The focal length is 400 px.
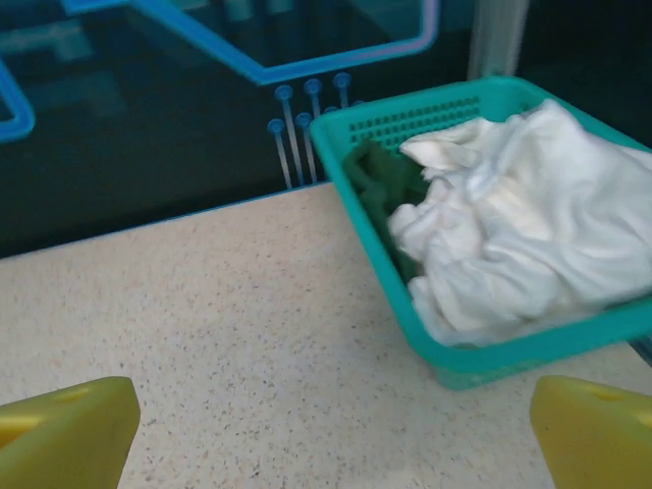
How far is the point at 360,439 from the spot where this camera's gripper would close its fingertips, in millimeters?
229

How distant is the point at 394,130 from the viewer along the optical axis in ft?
1.59

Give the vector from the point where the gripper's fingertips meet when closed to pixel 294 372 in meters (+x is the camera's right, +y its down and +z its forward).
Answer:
(-0.029, 0.072, 0.250)

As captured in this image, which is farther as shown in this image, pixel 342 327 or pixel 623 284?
pixel 342 327

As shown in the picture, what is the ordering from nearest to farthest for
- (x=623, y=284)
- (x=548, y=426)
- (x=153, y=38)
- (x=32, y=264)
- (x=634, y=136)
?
1. (x=548, y=426)
2. (x=623, y=284)
3. (x=634, y=136)
4. (x=153, y=38)
5. (x=32, y=264)

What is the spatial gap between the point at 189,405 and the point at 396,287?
0.20 metres

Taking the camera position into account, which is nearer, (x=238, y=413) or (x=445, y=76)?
(x=238, y=413)

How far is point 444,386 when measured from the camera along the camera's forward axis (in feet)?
1.03

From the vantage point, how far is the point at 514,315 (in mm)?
287

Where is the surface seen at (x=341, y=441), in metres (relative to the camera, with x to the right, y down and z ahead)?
(0.011, 0.143, 0.295)

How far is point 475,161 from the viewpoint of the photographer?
1.432 ft

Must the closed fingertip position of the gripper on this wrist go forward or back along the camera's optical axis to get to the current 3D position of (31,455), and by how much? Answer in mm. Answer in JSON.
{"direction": "back", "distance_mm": 31}

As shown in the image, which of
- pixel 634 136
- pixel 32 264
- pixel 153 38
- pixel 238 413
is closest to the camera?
pixel 238 413

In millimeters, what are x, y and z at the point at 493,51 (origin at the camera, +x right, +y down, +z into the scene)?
(202, -240, 481)

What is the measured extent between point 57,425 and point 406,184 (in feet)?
1.22

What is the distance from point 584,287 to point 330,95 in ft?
1.16

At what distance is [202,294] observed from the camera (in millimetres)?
424

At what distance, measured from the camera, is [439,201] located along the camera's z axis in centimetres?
36.5

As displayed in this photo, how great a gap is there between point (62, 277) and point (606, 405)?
546 mm

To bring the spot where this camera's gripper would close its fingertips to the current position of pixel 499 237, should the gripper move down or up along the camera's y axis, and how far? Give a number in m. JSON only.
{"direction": "up", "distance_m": 0.043}

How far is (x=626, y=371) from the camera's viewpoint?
30.4cm

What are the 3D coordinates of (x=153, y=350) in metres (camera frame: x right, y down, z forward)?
(-0.166, 0.097, 0.378)

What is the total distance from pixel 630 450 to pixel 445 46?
0.52 metres

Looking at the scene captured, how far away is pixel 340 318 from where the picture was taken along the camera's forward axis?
1.242 ft

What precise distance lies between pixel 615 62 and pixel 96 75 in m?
0.51

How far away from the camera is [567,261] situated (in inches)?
11.11

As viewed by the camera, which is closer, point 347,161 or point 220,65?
point 347,161
